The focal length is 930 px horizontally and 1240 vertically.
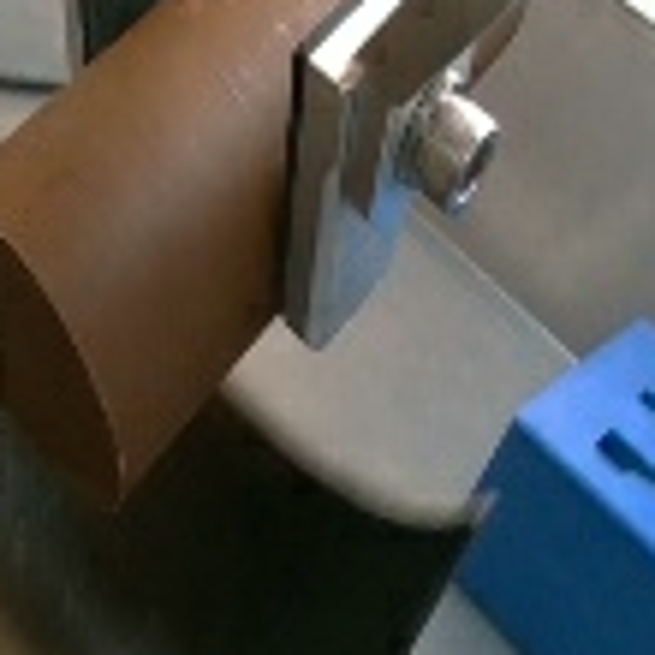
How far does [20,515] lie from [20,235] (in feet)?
0.407

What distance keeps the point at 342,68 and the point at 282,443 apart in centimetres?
10.4

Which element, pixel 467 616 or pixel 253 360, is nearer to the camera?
pixel 467 616

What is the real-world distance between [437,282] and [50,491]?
0.357 meters

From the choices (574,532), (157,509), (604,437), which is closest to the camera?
(157,509)

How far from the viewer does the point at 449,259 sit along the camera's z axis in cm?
60.0

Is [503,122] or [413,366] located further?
[503,122]

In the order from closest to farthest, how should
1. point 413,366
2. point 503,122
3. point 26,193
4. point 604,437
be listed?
point 26,193
point 604,437
point 413,366
point 503,122

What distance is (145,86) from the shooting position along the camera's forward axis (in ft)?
0.398

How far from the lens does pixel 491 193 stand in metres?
0.619

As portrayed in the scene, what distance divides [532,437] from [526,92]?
0.336m

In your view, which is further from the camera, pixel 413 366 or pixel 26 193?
pixel 413 366

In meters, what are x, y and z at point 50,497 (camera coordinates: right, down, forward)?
(-0.070, 0.032, 0.229)

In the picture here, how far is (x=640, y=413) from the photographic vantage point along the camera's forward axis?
0.393 m

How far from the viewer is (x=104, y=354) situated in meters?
0.111

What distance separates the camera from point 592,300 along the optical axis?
0.595m

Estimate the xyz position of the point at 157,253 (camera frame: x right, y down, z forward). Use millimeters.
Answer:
(-21, -7, 116)

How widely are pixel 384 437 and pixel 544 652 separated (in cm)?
9.1

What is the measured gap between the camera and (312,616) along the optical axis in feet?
0.663

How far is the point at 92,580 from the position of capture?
218 millimetres

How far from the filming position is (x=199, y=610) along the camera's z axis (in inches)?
8.46

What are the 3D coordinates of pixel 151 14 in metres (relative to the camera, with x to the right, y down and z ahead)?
(-0.025, -0.034, 0.132)

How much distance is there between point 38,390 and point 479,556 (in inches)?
8.97
